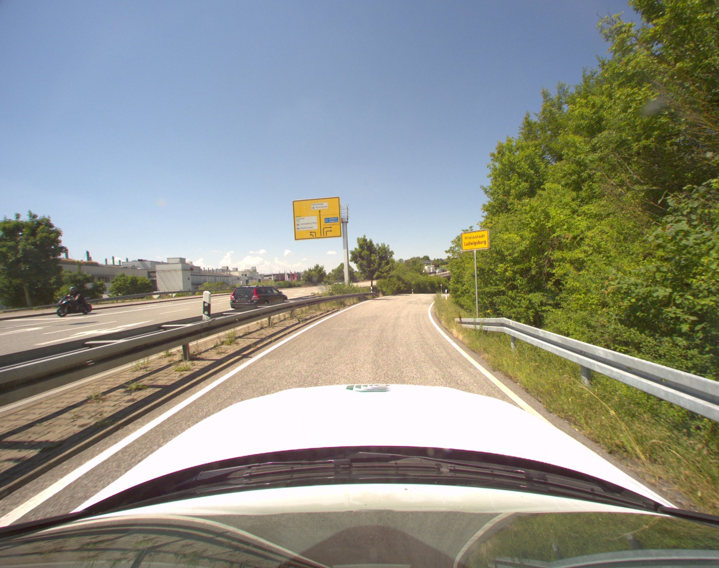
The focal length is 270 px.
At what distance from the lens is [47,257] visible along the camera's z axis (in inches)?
905

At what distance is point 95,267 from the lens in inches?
3045

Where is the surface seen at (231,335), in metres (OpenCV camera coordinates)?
(-3.55, 1.40, 7.19)

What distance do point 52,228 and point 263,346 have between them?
100 feet

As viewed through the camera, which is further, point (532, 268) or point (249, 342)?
point (532, 268)

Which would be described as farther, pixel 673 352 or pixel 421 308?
pixel 421 308

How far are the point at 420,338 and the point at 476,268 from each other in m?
3.67

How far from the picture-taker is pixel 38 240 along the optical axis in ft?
72.0

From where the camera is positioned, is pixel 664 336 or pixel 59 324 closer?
pixel 664 336

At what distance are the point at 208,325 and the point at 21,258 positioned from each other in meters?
28.6

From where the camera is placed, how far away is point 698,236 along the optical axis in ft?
11.5

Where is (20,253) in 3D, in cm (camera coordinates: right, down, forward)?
(-2690, -221, 2105)

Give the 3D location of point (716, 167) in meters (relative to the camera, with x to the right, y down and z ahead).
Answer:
(4.88, -1.57, 3.74)

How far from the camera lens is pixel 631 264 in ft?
14.6

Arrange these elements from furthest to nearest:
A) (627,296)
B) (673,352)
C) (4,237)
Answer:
(4,237) → (627,296) → (673,352)

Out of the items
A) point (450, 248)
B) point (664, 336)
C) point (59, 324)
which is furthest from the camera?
point (450, 248)

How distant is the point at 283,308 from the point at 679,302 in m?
9.06

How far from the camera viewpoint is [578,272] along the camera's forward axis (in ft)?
21.5

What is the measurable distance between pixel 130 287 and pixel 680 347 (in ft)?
189

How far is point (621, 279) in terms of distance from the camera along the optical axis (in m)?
3.87

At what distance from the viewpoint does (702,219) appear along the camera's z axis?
3.23 m

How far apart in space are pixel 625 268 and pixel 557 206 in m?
4.44

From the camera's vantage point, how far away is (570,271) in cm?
663
